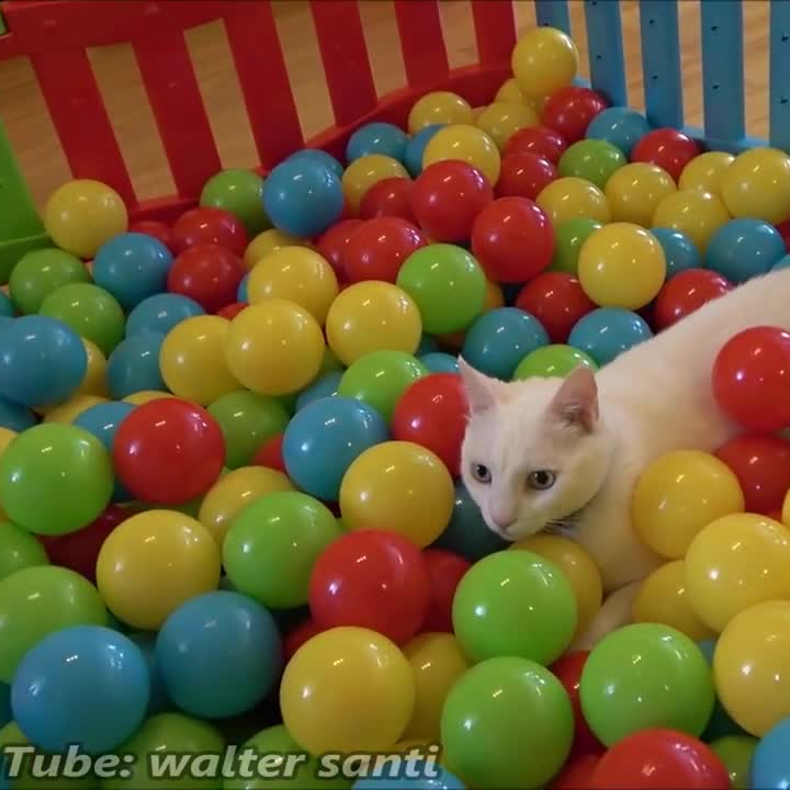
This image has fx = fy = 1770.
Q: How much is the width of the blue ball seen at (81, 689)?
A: approximately 7 cm
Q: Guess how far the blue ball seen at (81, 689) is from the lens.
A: approximately 86 cm
